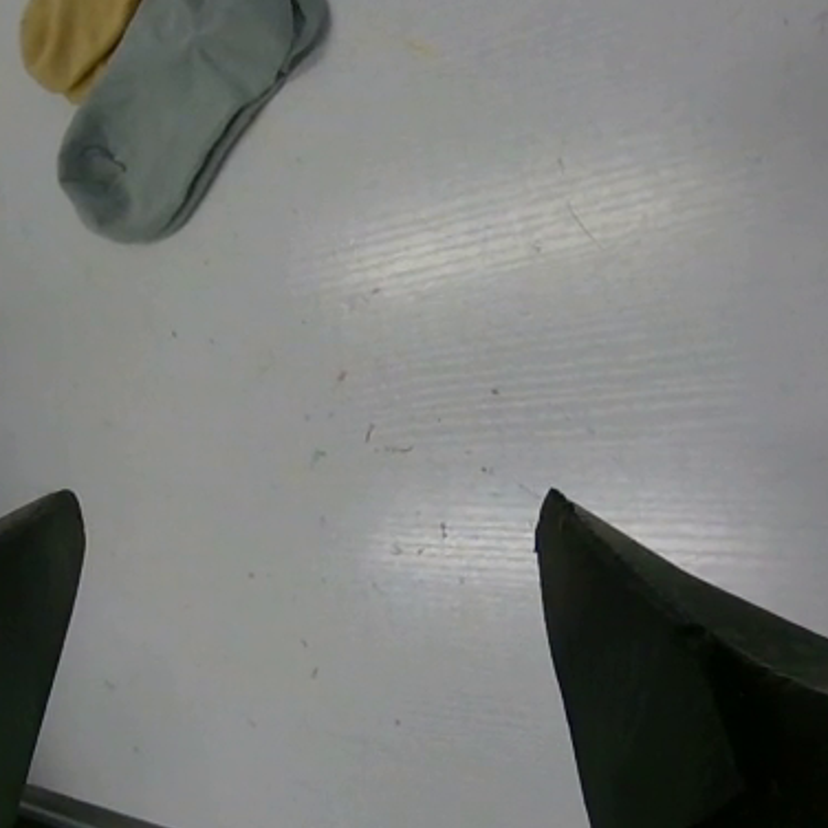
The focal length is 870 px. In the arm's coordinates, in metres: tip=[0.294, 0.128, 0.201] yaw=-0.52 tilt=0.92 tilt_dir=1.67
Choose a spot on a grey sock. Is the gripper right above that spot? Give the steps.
Grey sock: at (219, 34)
Going straight down, the gripper lands at: (666, 387)
Offset right in the image ≈ -0.186 m
Offset up in the image ≈ 0.138 m
Image right, in the arm's axes = (cos(yaw), sin(yaw)) = (cos(-0.52), sin(-0.52)) = (0.868, -0.497)
Image up, in the arm's axes = (-sin(yaw), cos(yaw)) = (0.497, 0.868)
Move = offset right × image right + offset up × image up = -0.186 × (0.868, -0.497) + 0.138 × (0.497, 0.868) = (-0.093, 0.212) m
New position = tip + move = (0.294, 0.128) + (-0.093, 0.212) = (0.201, 0.340) m
Length of the move = √((-0.093)² + 0.212²) = 0.232 m
Lined up (within 0.02 m)? 0.232 ≥ 0.02, so no
